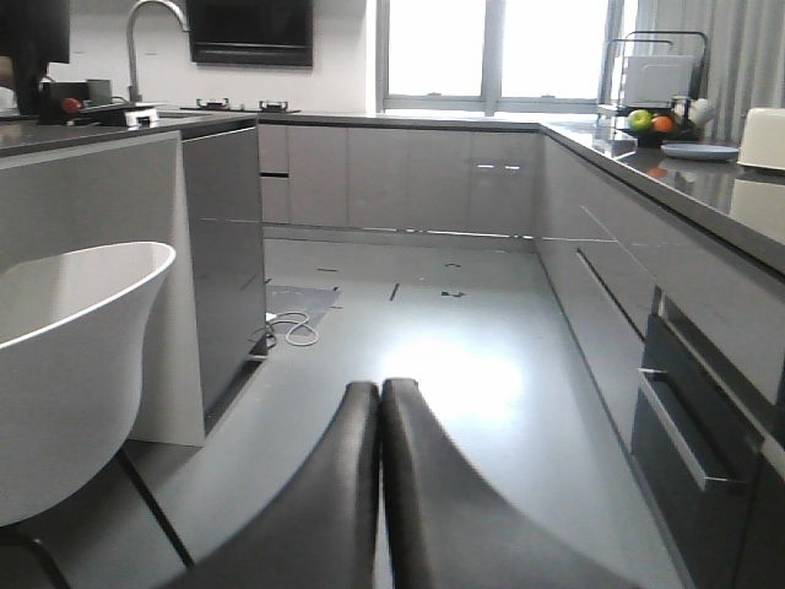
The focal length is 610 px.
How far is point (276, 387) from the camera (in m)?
2.106
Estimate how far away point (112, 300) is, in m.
0.764
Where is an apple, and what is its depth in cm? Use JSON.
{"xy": [639, 119], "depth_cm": 215.0}
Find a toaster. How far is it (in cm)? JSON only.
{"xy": [762, 150], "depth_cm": 153.6}
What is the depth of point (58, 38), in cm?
172.7
